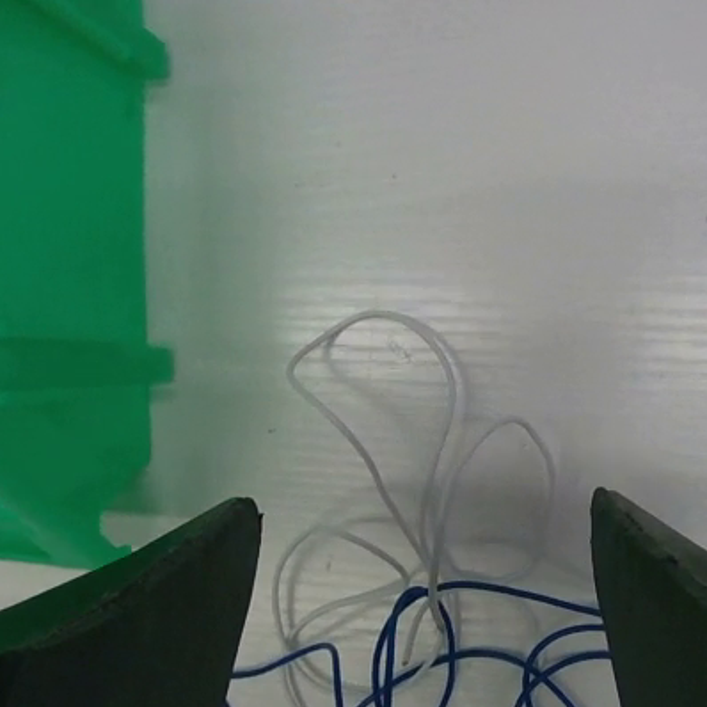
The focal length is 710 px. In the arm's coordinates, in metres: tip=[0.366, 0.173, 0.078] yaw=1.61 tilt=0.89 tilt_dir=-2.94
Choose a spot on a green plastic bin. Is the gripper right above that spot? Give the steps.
Green plastic bin: at (31, 379)
Spot straight below the gripper: (470, 486)
Offset right in the image ≈ -0.091 m
Offset up in the image ≈ 0.030 m
Image right, in the arm's axes = (cos(yaw), sin(yaw)) = (cos(1.61), sin(1.61)) = (-0.039, 0.999)
Image up, in the arm's axes = (-sin(yaw), cos(yaw)) = (-0.999, -0.039)
Move = offset right × image right + offset up × image up = -0.091 × (-0.039, 0.999) + 0.030 × (-0.999, -0.039) = (-0.026, -0.092) m
Goal = tip + move = (0.366, 0.173) + (-0.026, -0.092) = (0.340, 0.081) m
Distance to move = √((-0.026)² + (-0.092)²) = 0.096 m
Lined up (within 0.02 m)? 0.096 ≥ 0.02, so no
